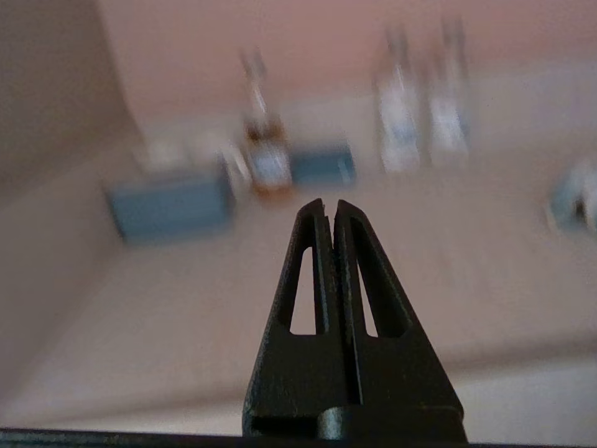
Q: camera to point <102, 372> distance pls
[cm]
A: 35.2
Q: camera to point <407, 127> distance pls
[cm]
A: 68.7
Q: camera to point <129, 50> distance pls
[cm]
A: 66.3
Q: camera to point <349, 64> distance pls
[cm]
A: 70.6
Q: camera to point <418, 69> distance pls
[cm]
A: 70.1
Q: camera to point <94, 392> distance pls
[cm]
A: 33.2
